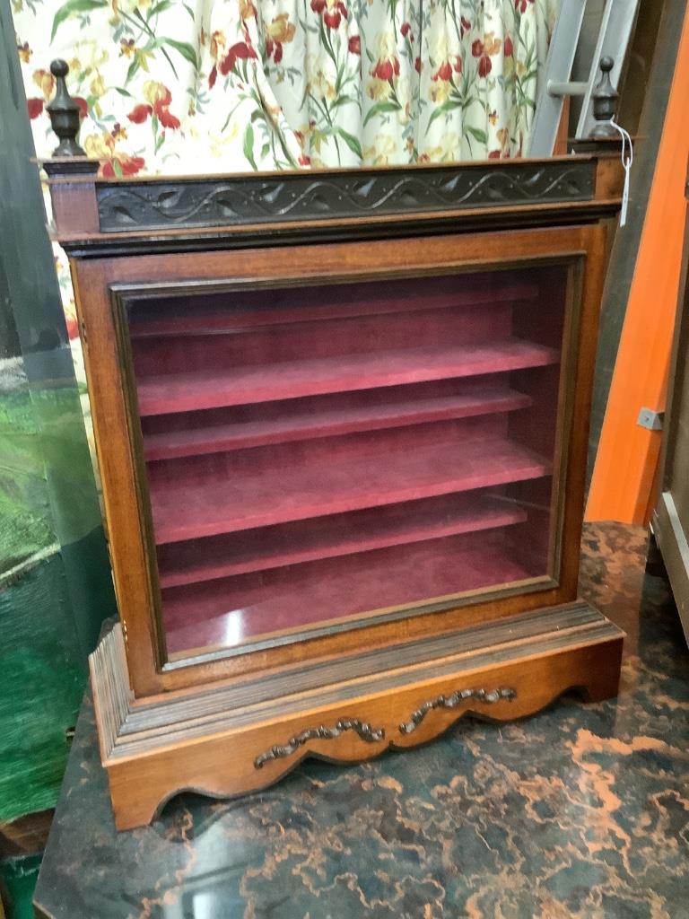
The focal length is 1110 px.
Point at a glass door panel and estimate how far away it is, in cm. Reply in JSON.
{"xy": [347, 449], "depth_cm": 119.8}
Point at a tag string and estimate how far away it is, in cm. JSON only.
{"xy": [625, 166], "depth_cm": 107.9}
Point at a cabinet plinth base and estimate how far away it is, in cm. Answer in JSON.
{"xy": [340, 704], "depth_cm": 109.6}
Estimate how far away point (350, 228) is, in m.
1.008
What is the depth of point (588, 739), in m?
1.169
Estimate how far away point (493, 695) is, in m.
1.152
